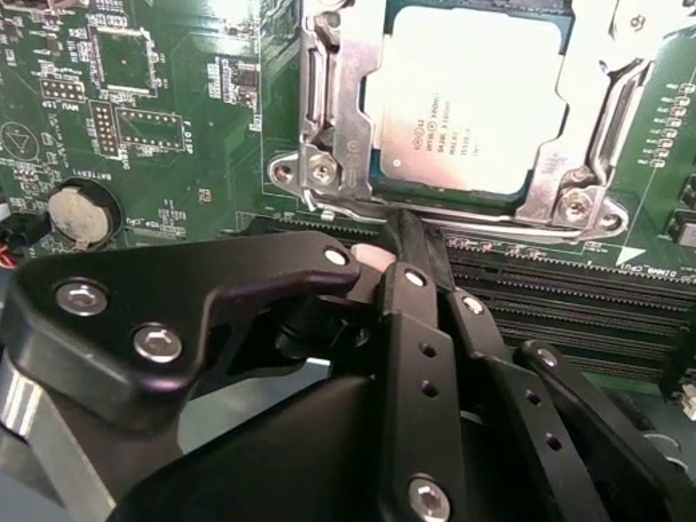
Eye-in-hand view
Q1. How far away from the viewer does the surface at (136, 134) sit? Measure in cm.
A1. approx. 16.2cm

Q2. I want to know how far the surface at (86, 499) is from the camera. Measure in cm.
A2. approx. 6.4cm

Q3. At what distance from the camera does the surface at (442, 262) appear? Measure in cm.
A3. approx. 13.8cm

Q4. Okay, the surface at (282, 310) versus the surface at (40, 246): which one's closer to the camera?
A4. the surface at (282, 310)

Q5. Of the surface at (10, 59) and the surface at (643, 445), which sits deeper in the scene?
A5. the surface at (10, 59)

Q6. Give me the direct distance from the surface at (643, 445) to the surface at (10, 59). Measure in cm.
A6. approx. 18.9cm

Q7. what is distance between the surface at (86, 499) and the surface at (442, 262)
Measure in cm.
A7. approx. 9.7cm

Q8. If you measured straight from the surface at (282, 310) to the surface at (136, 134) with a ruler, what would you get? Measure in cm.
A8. approx. 8.9cm

